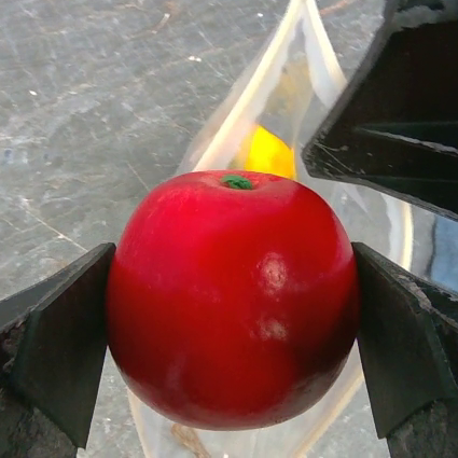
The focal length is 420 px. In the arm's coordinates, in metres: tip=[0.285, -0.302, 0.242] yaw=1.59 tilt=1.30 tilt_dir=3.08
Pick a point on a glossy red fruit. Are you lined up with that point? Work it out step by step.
Glossy red fruit: at (234, 295)
Where the gripper would land, going straight down: (232, 253)
Error right in the image ≈ -0.010 m
Error up in the image ≈ -0.023 m
Image right, in the arm's axes = (cos(yaw), sin(yaw)) = (cos(1.59), sin(1.59)) = (-0.019, 1.000)
Image up, in the arm's axes = (-sin(yaw), cos(yaw)) = (-1.000, -0.019)
Move = error right × image right + error up × image up = -0.010 × (-0.019, 1.000) + (-0.023) × (-1.000, -0.019) = (0.023, -0.010) m
Target = tip + move = (0.285, -0.302) + (0.023, -0.010) = (0.308, -0.312) m
Distance to move = √(0.023² + (-0.010)²) = 0.025 m
Lined up (within 0.02 m)? 0.025 ≥ 0.02, so no
